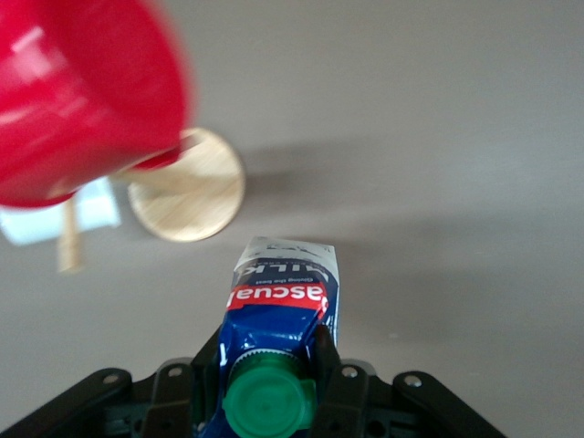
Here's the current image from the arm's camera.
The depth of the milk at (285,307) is 0.156 m.
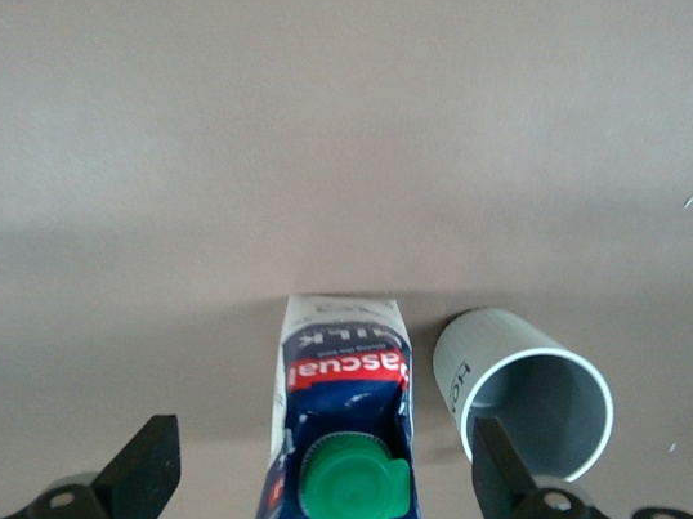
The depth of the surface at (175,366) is 0.357 m.
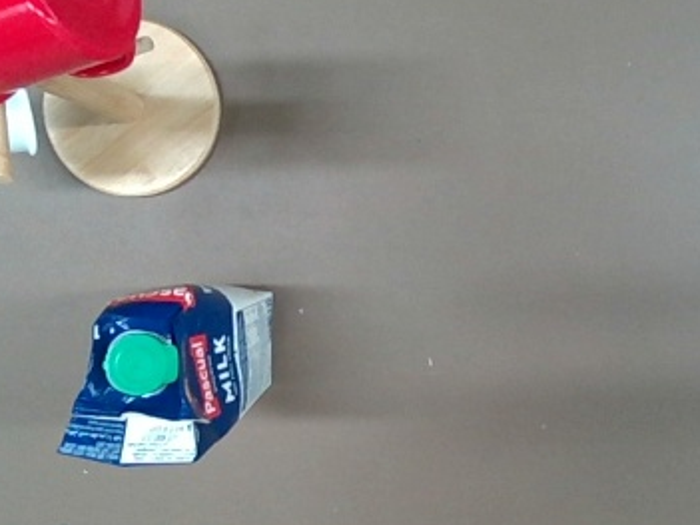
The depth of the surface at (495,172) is 0.563 m.
